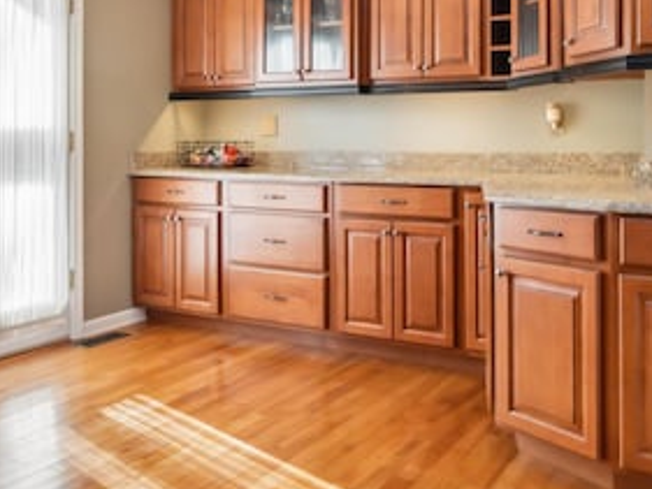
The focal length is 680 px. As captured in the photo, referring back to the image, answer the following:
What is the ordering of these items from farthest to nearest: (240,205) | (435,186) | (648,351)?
1. (240,205)
2. (435,186)
3. (648,351)

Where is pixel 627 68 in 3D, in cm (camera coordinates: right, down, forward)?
(107, -63, 224)

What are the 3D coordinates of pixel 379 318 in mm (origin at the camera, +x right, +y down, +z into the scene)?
(287, 364, 3474)

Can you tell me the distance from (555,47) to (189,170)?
2.47m

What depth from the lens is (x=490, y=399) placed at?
103 inches

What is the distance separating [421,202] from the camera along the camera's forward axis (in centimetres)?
327

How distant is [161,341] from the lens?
399 centimetres

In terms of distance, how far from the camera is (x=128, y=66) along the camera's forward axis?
4232mm

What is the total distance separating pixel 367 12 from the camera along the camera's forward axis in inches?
144

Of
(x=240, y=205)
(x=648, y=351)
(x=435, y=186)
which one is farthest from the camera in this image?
(x=240, y=205)

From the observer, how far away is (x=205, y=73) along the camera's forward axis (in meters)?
4.34

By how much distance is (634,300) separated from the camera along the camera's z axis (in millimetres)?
1933

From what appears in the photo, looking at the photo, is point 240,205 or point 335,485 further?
point 240,205

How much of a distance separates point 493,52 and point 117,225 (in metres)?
2.46

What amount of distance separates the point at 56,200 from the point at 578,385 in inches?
116

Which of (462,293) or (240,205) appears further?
(240,205)

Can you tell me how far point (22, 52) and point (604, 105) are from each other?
296cm

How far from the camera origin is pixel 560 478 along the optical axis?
222 cm

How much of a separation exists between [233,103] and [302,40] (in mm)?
970

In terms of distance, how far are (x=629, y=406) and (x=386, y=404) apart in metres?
1.16

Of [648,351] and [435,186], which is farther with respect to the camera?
[435,186]

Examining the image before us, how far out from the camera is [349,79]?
3.68 meters

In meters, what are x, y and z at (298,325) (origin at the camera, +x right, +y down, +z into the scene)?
(-0.12, 0.42, 3.75)
